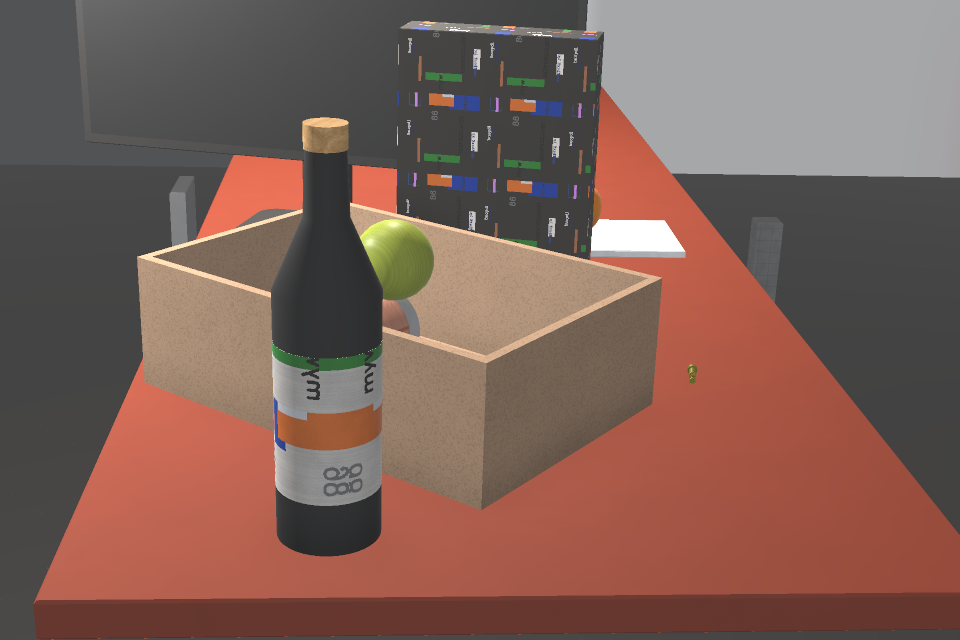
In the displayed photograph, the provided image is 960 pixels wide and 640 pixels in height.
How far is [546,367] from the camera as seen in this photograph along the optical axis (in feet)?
3.469

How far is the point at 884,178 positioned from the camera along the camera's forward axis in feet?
19.685

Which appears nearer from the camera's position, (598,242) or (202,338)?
(202,338)

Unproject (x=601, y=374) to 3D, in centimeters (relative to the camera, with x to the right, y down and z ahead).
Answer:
(10.1, 4.5, 113.4)

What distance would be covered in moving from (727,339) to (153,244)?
3.670m

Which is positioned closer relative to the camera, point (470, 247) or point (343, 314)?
point (343, 314)

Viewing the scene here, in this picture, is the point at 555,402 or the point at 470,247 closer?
the point at 555,402

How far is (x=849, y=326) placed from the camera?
4.197 m

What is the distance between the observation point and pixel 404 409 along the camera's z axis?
41.26 inches

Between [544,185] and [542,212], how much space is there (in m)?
0.027

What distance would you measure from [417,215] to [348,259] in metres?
0.458

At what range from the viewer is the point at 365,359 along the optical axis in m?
0.918

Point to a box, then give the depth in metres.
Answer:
[500, 131], 1.308 metres

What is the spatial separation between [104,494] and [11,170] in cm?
498.3

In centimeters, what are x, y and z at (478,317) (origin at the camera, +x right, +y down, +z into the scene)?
(-0.1, -0.2, 130.9)

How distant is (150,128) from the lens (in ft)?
5.454

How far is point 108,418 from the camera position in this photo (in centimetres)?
340.2

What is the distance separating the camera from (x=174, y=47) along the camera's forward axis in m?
1.620
